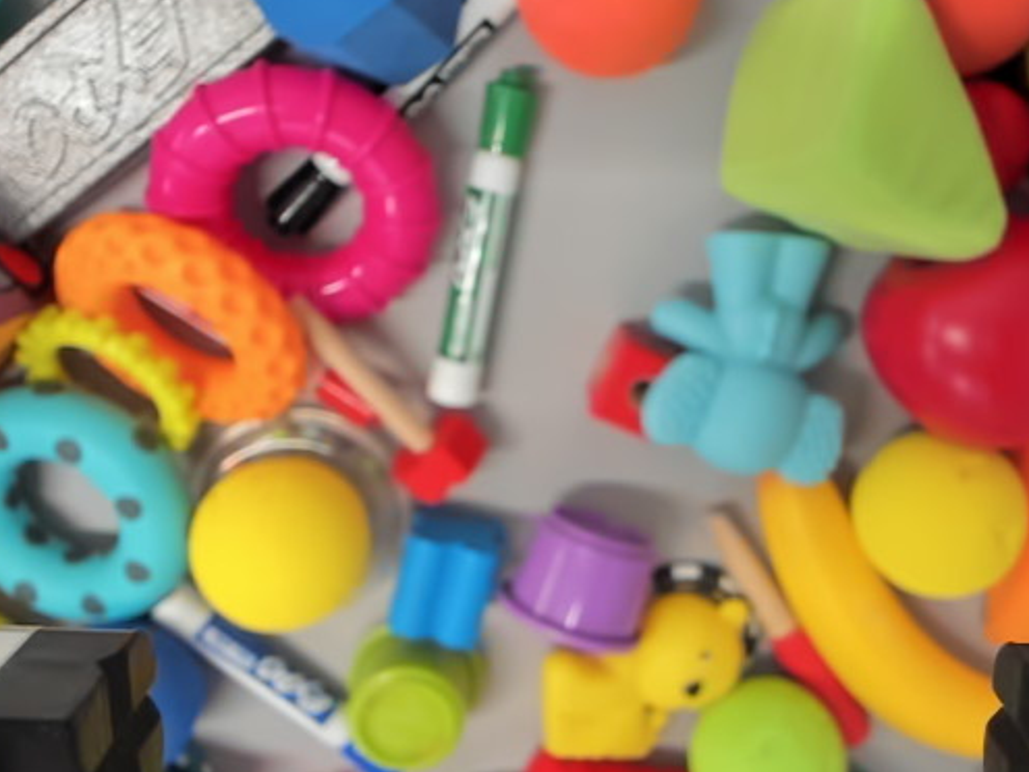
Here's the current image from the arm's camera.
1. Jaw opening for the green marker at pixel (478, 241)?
1.8 centimeters
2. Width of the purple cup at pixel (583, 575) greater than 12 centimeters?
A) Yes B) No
B
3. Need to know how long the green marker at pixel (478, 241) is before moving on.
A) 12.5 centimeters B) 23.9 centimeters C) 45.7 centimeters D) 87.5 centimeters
A
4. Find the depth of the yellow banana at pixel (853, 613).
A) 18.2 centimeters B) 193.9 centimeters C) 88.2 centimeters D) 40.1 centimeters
D
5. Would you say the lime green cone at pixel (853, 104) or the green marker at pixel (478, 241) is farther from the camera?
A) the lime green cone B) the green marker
B
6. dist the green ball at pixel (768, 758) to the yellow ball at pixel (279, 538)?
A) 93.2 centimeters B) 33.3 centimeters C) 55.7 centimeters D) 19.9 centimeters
D
